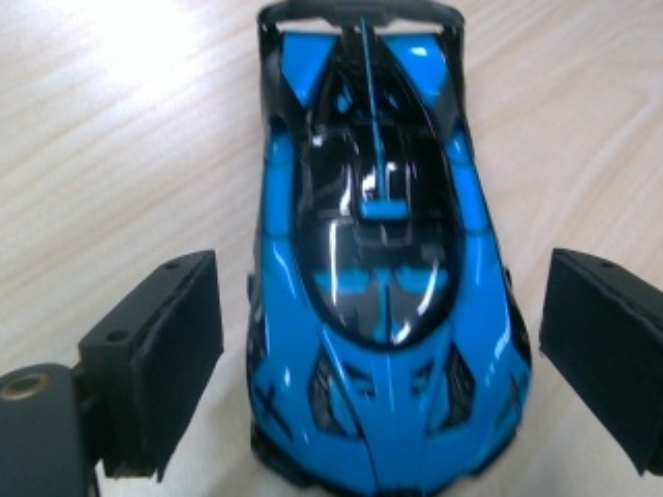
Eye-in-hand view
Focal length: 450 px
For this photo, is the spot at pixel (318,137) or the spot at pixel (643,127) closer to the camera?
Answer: The spot at pixel (318,137)
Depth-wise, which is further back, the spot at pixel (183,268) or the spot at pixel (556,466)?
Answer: The spot at pixel (556,466)
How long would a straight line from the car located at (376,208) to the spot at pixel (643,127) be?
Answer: 13.3 cm
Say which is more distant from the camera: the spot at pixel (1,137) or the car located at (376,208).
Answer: The spot at pixel (1,137)
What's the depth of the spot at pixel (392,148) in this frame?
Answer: 11.8 cm
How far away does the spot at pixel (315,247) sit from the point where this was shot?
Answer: 11.3 cm
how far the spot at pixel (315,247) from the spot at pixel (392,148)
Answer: 3.3 cm
